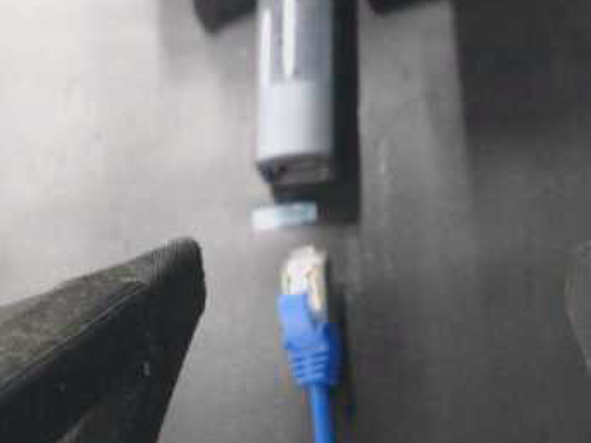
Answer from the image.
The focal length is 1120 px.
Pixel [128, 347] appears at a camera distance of 131 mm.
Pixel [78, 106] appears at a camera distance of 334 mm.
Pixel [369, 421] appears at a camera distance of 282 mm.
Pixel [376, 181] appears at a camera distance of 309 mm.
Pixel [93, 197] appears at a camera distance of 321 mm.
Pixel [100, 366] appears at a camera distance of 121 mm.
